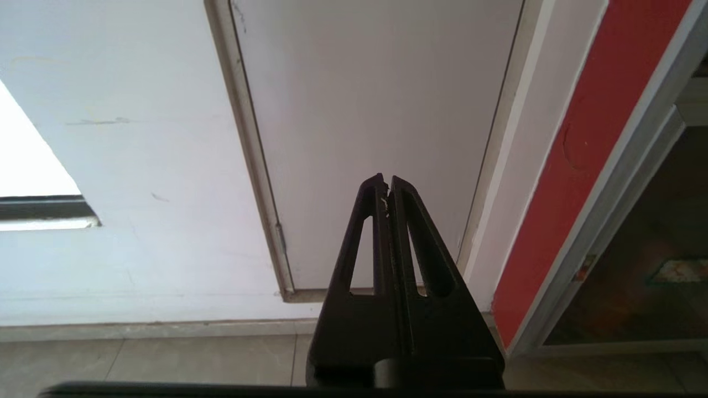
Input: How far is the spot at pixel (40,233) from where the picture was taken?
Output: 38.0 inches
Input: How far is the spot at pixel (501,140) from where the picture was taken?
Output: 31.2 inches
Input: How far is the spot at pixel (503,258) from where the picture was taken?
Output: 39.3 inches
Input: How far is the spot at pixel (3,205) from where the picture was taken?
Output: 37.7 inches
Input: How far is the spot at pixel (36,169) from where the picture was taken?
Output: 35.1 inches
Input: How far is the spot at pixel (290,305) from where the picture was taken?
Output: 46.4 inches
